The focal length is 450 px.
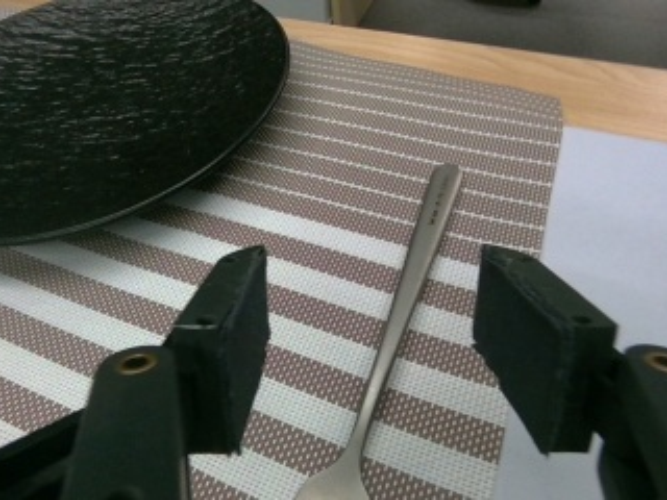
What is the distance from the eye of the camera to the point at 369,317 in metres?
0.163

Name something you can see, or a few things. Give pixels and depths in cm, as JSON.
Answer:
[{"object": "slim matte-steel fork", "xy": [390, 336], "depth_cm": 15.4}]

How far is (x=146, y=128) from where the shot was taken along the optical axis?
0.223 metres

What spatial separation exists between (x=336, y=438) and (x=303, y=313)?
0.045 m

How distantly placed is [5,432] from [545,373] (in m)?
0.163

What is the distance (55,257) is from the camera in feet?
0.622

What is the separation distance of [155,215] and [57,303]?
52 millimetres

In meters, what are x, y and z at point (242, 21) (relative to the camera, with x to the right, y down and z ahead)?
(-0.051, -0.129, 0.254)

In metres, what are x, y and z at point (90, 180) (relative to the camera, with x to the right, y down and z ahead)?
(-0.108, -0.031, 0.200)

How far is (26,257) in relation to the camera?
191 mm

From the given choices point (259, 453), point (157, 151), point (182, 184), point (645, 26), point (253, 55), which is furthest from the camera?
point (645, 26)

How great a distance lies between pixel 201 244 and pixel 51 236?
5.4 cm

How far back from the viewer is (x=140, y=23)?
27.5 cm

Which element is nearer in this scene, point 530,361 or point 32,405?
point 530,361

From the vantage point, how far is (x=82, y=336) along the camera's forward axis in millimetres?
166

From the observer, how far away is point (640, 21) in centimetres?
134.9

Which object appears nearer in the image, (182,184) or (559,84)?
(182,184)

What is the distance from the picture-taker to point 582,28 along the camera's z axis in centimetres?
135.2
